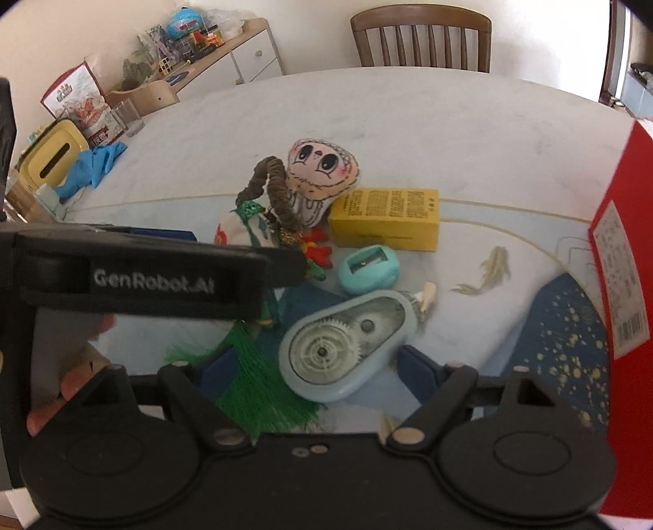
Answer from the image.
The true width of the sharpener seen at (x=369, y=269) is 39 mm.
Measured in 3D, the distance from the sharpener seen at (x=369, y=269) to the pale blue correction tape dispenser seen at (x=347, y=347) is 48 mm.
